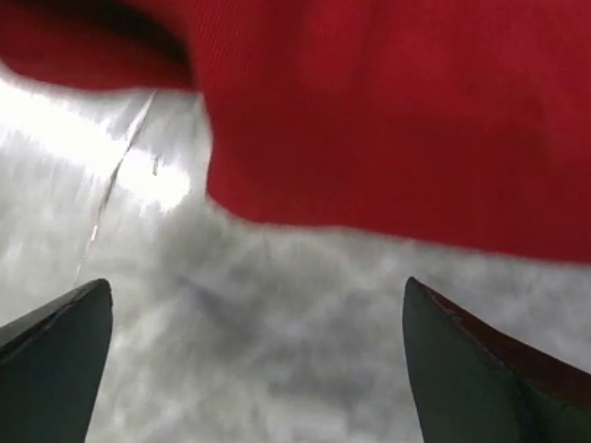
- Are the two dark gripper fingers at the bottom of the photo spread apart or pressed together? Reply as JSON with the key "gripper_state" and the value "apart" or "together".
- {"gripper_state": "apart"}
- What is the distance between the camera and the spot at <418, 13>?
- Looking through the camera, the spot at <418, 13> is about 13.3 cm away.
- Which is farther away in this picture, the spot at <466, 12> or the spot at <369, 395>?
- For the spot at <466, 12> versus the spot at <369, 395>, the deeper object is the spot at <369, 395>.
- For this image, determine the depth of the spot at <18, 363>.
- From the viewpoint of this photo, the spot at <18, 363> is 9.4 cm away.
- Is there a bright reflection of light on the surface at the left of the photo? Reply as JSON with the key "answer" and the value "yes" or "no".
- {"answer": "yes"}
- Checking: how far is the point at <453, 54> from my camera right now?
- The distance from the camera to the point at <453, 54> is 13.6 cm.
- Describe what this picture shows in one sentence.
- A piece of red fabric lies on a shiny, mottled grey surface, with two dark gripper fingers reaching in from the bottom corners.
